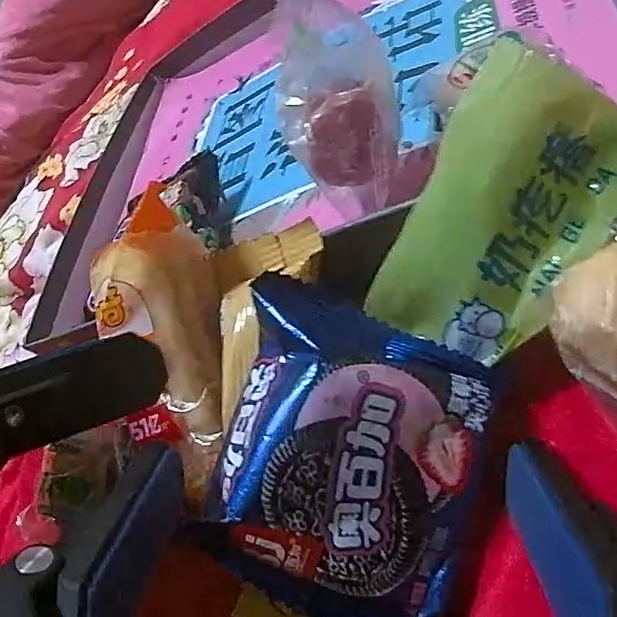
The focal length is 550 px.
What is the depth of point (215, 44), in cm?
33.3
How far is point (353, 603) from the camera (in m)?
0.106
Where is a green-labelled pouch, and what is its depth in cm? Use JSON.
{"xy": [541, 156], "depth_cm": 10.2}
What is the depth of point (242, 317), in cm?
13.4
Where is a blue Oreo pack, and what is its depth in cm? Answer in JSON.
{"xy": [344, 486], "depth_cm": 10.6}
